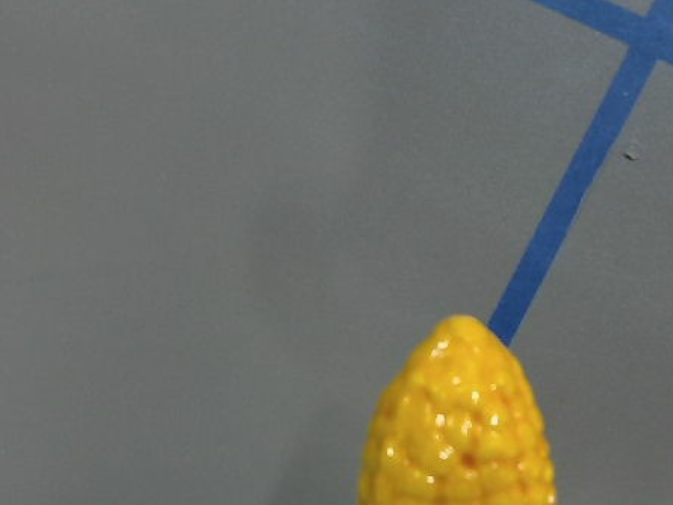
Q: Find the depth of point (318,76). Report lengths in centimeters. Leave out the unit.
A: 24.8
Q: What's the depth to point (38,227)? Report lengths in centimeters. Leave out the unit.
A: 26.6
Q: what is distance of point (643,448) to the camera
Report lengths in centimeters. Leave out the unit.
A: 23.1
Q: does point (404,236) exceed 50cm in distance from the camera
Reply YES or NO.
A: NO.
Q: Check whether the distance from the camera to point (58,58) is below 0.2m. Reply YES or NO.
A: NO.
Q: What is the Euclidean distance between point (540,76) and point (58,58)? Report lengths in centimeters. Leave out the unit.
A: 17.2
